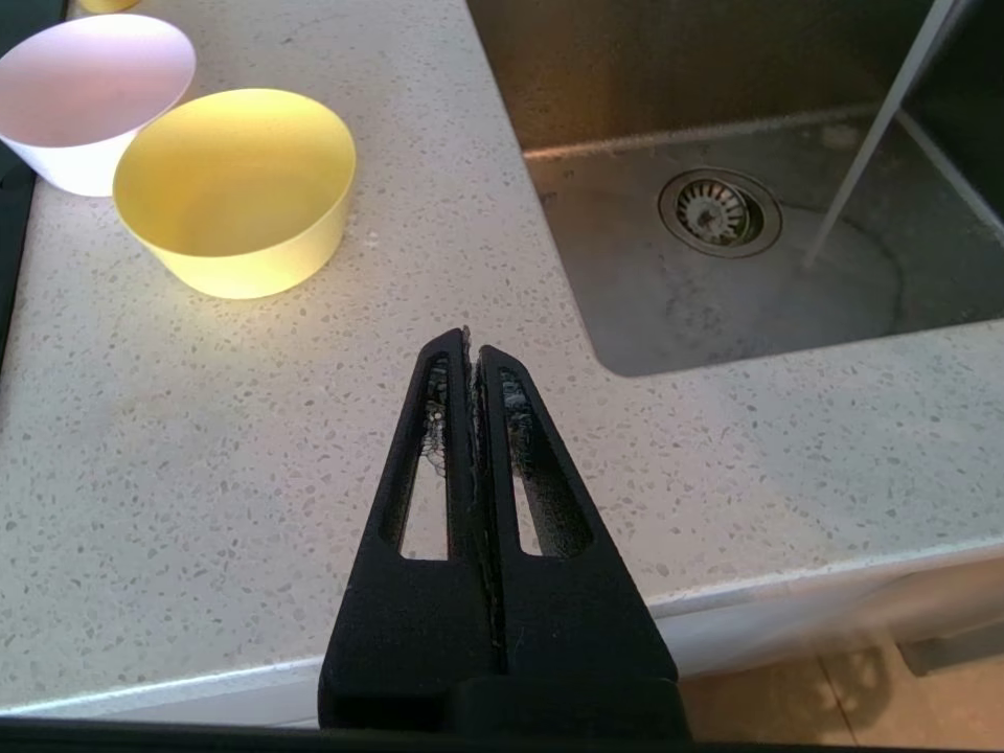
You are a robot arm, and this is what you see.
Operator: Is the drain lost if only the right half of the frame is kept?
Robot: no
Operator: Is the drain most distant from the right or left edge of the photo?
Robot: left
